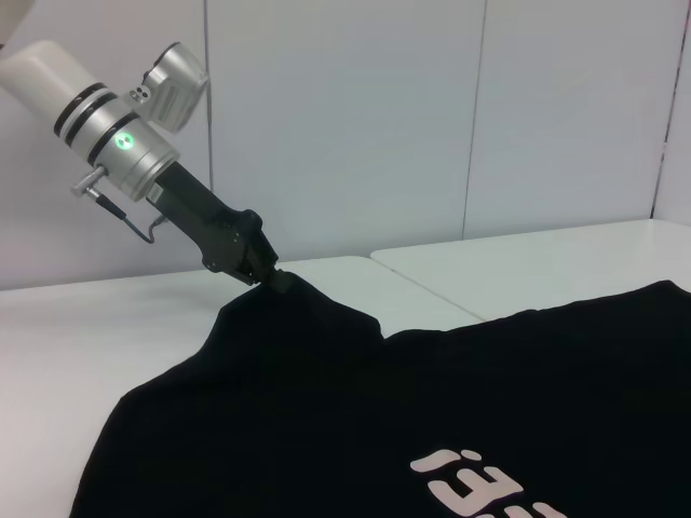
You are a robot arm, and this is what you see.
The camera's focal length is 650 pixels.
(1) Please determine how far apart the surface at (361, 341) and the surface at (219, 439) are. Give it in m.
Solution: 0.181 m
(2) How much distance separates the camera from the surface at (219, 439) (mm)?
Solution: 443 mm
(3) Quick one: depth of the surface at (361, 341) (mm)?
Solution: 588 mm
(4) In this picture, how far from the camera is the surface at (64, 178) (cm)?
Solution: 73.6 cm
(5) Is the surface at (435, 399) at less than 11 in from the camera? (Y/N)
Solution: N
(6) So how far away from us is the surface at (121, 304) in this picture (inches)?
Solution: 27.7 in
